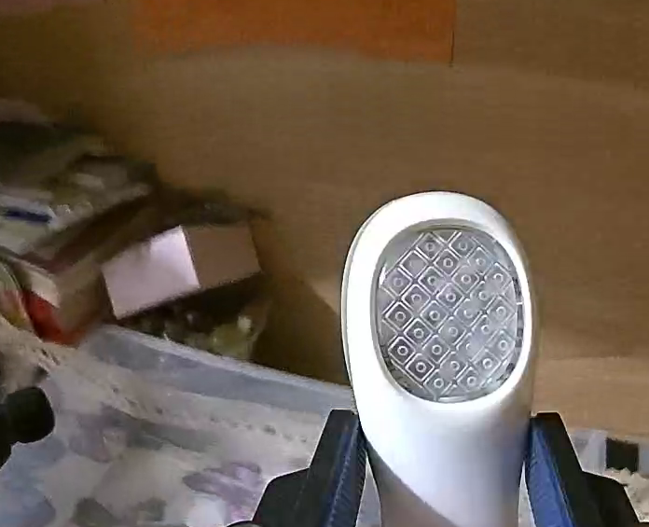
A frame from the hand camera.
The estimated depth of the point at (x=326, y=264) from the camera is 14.1 in.
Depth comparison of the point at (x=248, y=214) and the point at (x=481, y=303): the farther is the point at (x=248, y=214).
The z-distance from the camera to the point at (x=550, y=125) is 10.4 in.
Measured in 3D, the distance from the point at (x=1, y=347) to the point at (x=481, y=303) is 13.9 in.
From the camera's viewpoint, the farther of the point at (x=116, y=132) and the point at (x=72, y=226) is the point at (x=116, y=132).
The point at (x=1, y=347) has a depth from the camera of 13.6 in.
